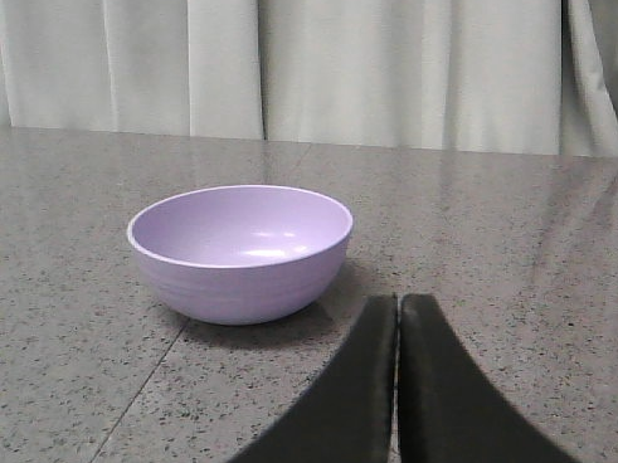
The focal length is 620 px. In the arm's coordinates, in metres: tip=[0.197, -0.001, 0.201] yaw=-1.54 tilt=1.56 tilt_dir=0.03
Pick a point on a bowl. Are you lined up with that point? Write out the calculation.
Bowl: pixel (239, 252)
Spot straight below the gripper: below the image
Offset right in the image ≈ -0.106 m
Offset up in the image ≈ 0.290 m
Image right, in the arm's axes = (cos(yaw), sin(yaw)) = (cos(-1.54), sin(-1.54)) = (0.031, -1.000)
Image up, in the arm's axes = (-sin(yaw), cos(yaw)) = (1.000, 0.031)
Move = offset right × image right + offset up × image up = -0.106 × (0.031, -1.000) + 0.290 × (1.000, 0.031) = (0.287, 0.115) m
Goal = tip + move = (0.197, -0.001) + (0.287, 0.115) = (0.484, 0.114) m
Length of the move = √(0.287² + 0.115²) = 0.309 m
Lined up (within 0.02 m)? 0.309 ≥ 0.02, so no
